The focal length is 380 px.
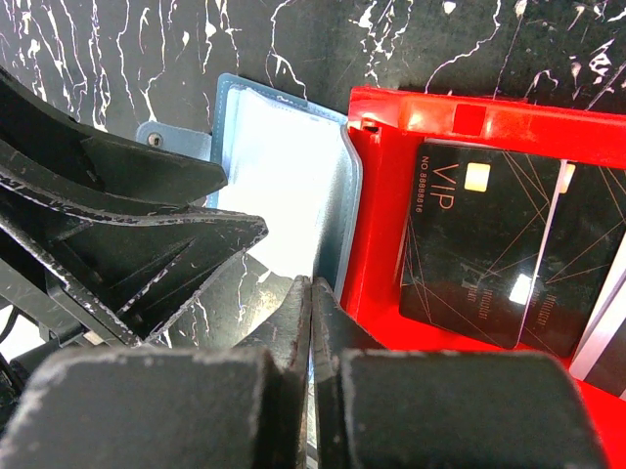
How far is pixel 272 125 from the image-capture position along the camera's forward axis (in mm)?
209

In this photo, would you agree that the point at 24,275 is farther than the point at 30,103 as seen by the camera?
No

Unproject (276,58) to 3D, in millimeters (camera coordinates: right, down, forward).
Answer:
(-21, -96, 202)

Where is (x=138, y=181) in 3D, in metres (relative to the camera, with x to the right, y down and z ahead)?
(-0.096, -0.031, 0.205)

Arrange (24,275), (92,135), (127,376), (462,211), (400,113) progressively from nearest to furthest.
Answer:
1. (127,376)
2. (400,113)
3. (24,275)
4. (462,211)
5. (92,135)

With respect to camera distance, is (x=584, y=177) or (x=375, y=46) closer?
(x=584, y=177)

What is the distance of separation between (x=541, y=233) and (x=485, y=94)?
0.061 m

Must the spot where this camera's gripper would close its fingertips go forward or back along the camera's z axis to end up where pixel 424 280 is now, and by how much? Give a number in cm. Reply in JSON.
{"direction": "forward", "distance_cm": 3.0}

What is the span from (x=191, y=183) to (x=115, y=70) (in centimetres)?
12.3

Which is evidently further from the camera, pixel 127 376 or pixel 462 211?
pixel 462 211

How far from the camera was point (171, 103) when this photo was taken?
0.252 meters

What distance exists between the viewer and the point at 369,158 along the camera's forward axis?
142 millimetres

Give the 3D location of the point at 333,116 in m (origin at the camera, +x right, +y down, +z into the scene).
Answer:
(0.008, -0.062, 0.195)

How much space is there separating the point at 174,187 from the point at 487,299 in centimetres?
17.3

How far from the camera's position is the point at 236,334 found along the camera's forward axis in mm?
292

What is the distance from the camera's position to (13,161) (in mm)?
112

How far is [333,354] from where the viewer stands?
7.7cm

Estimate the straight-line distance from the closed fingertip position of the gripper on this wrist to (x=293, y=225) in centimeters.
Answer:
7.9

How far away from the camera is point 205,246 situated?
0.572 feet

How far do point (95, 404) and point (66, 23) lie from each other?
0.350 meters

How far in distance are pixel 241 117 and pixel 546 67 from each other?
5.96 inches

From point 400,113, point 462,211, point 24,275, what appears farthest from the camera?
point 462,211

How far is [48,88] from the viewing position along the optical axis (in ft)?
1.058

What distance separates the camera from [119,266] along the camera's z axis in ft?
0.507

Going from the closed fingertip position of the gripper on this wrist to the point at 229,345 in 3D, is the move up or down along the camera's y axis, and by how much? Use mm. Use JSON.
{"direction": "down", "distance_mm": 65}

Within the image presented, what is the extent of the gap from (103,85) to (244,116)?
14.2 centimetres

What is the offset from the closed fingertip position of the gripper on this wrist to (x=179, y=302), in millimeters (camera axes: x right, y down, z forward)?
(-62, 10, 27)
